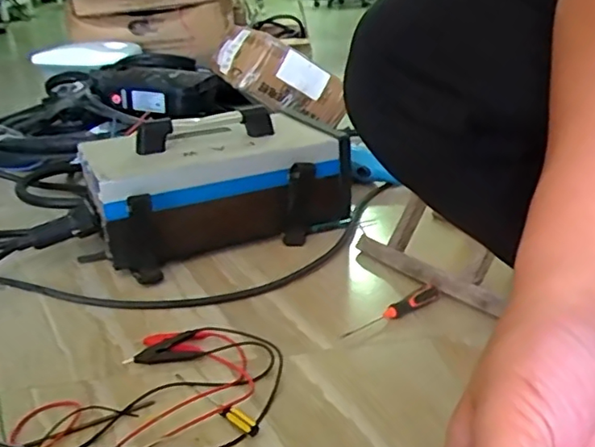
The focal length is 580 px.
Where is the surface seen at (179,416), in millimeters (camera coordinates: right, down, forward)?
(-123, 201, 604)

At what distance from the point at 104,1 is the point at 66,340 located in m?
1.928

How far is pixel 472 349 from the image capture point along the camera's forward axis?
0.700 metres

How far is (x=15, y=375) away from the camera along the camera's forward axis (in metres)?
0.701

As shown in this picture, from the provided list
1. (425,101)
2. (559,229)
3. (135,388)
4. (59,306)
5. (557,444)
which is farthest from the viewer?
(59,306)

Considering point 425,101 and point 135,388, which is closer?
point 425,101

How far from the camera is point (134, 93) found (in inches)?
63.55

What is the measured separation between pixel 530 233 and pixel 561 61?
10.5cm

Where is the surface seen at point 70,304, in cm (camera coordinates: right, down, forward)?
(-33.0, 11.8, 84.3)

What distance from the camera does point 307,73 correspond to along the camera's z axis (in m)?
1.560

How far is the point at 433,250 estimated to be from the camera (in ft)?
3.525

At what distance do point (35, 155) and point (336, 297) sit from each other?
1006 millimetres

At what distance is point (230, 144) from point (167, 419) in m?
0.541

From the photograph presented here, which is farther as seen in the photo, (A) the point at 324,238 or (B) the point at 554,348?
(A) the point at 324,238

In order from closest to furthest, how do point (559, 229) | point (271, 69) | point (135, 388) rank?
1. point (559, 229)
2. point (135, 388)
3. point (271, 69)

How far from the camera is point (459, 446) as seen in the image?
22.3cm

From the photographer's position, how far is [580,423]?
0.192 meters

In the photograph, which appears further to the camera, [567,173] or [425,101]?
[425,101]

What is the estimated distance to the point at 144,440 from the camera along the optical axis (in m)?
0.580

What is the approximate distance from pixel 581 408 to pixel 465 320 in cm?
57.8

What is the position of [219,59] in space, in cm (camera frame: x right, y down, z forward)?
(-22.4, -47.2, 167.0)

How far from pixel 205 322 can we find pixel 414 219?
0.367 meters

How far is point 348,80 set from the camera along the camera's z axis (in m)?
0.453
